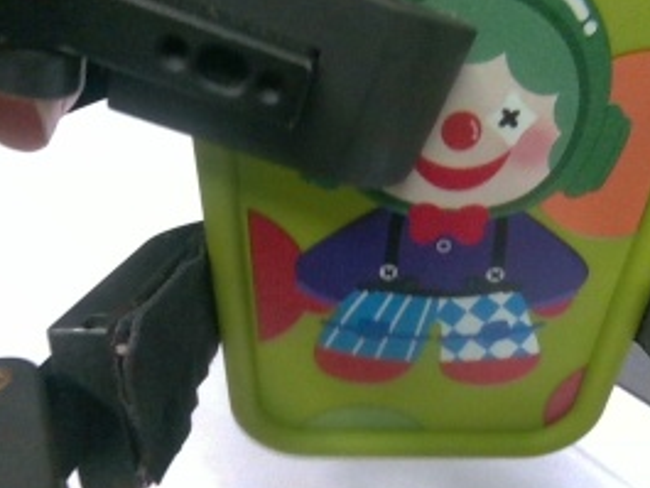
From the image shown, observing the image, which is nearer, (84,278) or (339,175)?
(339,175)

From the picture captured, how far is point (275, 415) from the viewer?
9.6 cm

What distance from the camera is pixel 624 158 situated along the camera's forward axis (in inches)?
2.67

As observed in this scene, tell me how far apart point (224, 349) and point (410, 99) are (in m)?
0.052

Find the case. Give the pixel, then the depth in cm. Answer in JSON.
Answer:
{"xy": [445, 236], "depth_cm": 8.4}

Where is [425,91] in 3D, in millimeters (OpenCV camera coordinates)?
(12, -19, 63)

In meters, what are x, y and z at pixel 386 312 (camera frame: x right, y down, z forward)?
(0.011, 0.012, 0.093)

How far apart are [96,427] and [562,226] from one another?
0.066 meters

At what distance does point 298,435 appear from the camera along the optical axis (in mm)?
97

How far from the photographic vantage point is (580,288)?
79mm

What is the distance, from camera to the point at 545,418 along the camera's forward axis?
0.103 meters

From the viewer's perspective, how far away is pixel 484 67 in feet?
0.231

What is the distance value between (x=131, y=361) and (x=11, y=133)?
0.043 m

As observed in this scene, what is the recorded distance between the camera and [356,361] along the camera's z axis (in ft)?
0.301

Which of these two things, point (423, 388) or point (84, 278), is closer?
point (423, 388)

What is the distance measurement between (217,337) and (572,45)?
0.227 feet

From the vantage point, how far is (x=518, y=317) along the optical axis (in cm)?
9.1
